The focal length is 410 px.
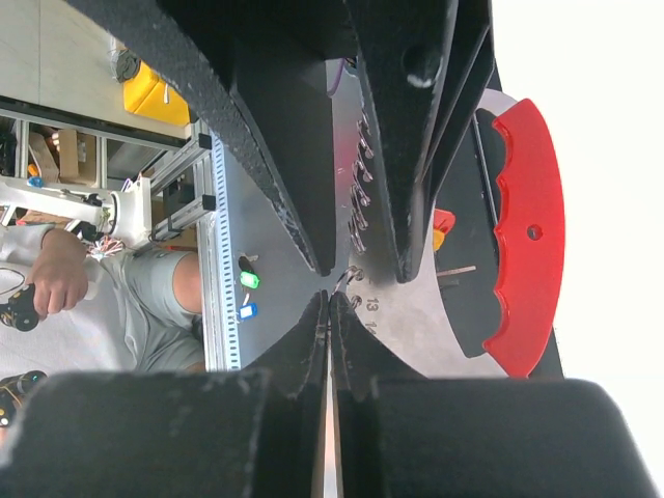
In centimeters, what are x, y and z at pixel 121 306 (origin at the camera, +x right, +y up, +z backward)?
(-52.3, -12.9, -99.5)

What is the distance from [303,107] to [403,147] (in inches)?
1.66

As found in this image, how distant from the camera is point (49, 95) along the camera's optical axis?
2256 millimetres

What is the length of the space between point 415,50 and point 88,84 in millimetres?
2900

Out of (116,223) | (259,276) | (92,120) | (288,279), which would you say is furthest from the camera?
(92,120)

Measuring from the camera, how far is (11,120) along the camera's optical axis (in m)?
2.277

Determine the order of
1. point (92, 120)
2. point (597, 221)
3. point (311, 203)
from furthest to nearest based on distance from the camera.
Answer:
point (92, 120), point (597, 221), point (311, 203)

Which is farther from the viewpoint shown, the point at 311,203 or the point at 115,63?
the point at 115,63

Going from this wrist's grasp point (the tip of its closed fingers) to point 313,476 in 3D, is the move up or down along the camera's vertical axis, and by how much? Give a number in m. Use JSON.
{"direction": "down", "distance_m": 0.020}

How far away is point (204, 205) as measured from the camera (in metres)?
0.759

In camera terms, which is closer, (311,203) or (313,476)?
(313,476)

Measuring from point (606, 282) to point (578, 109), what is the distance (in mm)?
146

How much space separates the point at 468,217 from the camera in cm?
40.1

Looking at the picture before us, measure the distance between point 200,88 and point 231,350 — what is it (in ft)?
2.169

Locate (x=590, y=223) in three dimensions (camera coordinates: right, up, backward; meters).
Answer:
(0.210, 0.025, -0.328)

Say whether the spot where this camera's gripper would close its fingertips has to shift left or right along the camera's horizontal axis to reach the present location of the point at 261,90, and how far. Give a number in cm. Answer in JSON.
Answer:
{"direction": "left", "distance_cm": 1.7}

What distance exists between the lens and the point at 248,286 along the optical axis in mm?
669

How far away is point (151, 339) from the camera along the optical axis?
99.5cm

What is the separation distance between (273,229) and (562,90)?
0.419 meters

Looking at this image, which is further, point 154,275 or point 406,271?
point 154,275

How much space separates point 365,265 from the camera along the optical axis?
15.3cm

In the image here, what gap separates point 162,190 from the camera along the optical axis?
952mm

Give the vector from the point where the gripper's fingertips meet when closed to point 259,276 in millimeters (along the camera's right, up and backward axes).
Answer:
(-117, -18, -505)

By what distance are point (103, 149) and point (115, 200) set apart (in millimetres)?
1954

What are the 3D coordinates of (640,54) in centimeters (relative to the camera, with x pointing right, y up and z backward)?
(23.6, 15.4, -30.9)

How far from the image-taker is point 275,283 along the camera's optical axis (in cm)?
62.2

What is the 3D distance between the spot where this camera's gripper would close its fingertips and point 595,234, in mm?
279
